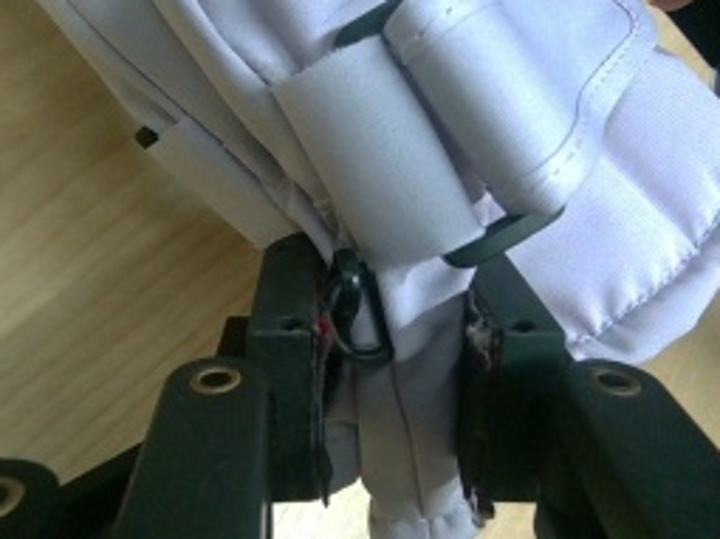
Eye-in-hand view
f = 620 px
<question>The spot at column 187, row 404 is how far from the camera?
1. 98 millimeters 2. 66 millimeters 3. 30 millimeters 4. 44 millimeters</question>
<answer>2.</answer>
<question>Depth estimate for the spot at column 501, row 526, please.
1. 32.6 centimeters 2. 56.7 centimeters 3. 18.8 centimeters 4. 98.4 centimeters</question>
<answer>3.</answer>
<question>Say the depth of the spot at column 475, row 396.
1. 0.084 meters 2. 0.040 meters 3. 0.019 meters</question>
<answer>1.</answer>
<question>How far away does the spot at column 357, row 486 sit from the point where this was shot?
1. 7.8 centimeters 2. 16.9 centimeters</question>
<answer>2.</answer>
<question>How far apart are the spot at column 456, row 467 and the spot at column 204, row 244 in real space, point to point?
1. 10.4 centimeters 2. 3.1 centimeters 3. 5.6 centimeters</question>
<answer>1.</answer>
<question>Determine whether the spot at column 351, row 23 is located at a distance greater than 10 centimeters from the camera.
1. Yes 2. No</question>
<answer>2.</answer>
